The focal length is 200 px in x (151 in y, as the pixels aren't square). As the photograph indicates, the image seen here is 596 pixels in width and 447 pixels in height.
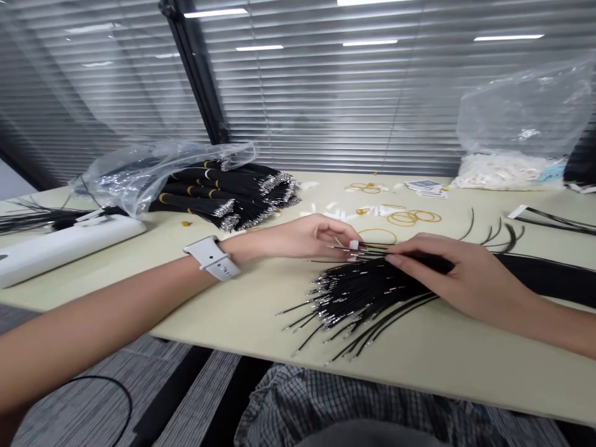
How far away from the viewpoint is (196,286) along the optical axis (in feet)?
0.609

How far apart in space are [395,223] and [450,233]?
0.256 ft

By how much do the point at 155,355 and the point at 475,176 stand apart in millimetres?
1313

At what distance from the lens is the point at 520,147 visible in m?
0.387

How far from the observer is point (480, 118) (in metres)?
0.377

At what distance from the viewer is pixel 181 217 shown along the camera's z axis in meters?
0.356

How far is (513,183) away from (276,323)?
586mm

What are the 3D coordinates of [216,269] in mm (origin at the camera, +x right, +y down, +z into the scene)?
(-69, 53, 176)

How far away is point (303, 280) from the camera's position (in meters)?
0.206

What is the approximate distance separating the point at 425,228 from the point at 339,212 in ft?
0.458

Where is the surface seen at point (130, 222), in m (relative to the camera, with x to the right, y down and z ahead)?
(-0.241, -0.002, 0.302)

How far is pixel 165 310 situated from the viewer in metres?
0.173

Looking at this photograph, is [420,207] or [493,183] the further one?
[493,183]

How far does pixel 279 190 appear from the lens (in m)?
0.379

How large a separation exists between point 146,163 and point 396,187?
1.600 ft

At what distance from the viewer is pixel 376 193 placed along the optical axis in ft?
1.389

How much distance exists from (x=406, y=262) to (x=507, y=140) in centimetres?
53.0

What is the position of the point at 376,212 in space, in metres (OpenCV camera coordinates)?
(0.139, -0.025, 0.334)

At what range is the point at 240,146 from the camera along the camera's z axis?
16.92 inches
